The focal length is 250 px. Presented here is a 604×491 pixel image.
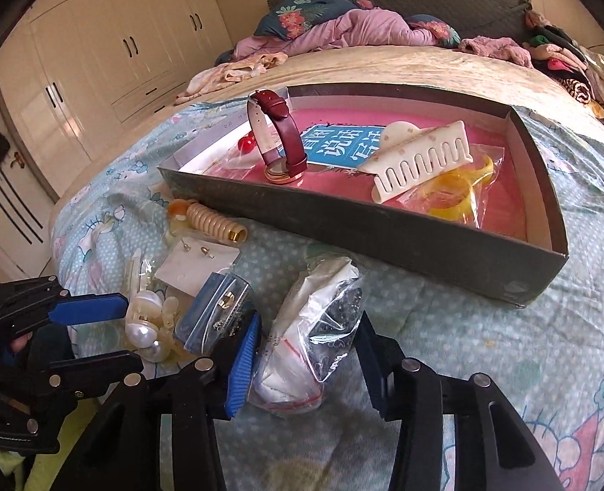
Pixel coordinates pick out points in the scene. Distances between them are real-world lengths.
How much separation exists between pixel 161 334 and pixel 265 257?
0.078 meters

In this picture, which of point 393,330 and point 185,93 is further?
point 185,93

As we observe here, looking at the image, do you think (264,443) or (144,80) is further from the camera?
(144,80)

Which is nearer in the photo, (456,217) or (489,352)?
(489,352)

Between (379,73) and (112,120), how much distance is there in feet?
6.858

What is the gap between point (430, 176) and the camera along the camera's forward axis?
0.133 metres

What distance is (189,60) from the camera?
5.851ft

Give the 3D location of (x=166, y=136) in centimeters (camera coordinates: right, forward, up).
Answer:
(-29.1, 44.2, 23.7)

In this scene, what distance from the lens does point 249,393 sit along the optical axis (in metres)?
0.087

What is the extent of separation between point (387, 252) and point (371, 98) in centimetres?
23.6

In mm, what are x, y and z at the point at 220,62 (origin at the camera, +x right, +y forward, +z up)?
(-480, 1113, 1081)

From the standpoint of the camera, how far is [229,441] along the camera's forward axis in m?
0.085

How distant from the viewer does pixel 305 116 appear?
0.957 ft

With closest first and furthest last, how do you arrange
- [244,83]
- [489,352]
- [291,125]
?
1. [489,352]
2. [291,125]
3. [244,83]

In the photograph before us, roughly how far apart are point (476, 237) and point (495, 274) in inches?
0.98

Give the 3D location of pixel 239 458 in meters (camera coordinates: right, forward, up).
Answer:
(-0.029, 0.079, -0.096)

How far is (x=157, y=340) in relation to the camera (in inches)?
4.63

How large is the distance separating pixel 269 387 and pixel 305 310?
3.4 cm

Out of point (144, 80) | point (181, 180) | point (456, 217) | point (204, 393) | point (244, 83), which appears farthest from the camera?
point (144, 80)

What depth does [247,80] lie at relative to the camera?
2.371ft

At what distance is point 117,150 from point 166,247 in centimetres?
76.6

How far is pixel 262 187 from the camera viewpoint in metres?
0.130

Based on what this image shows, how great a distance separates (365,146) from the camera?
7.85 inches
